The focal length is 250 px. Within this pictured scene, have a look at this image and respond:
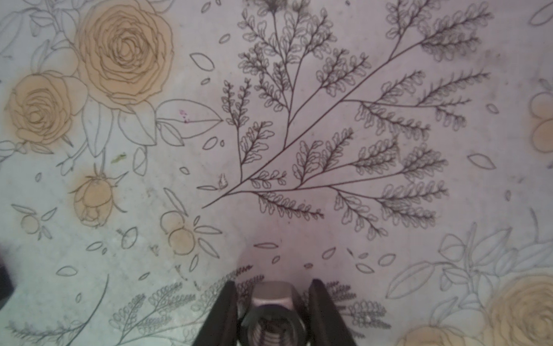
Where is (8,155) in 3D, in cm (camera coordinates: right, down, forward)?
(-11.0, -0.7, 10.2)

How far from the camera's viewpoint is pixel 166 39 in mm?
93

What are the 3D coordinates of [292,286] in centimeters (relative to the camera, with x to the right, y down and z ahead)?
(0.6, 4.1, 10.1)

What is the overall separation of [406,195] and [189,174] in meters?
0.08

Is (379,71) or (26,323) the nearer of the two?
(379,71)

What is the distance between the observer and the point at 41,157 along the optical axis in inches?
4.00

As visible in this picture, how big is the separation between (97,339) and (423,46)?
0.17m

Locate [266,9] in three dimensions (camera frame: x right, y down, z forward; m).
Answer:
(-0.004, -0.056, 0.089)

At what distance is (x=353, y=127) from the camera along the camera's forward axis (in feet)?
0.31

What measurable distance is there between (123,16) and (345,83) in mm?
88

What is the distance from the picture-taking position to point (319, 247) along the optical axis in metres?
0.10

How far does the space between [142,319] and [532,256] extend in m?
0.15

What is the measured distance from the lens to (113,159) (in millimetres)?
100

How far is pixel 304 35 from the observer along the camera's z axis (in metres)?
0.09

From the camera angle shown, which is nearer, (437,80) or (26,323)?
(437,80)

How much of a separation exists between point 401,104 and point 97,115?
4.59 inches

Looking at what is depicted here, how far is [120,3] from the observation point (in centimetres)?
9.2

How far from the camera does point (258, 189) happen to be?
9.8 cm

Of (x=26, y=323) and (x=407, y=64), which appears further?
(x=26, y=323)

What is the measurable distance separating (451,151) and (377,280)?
2.08 inches

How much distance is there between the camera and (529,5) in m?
0.09
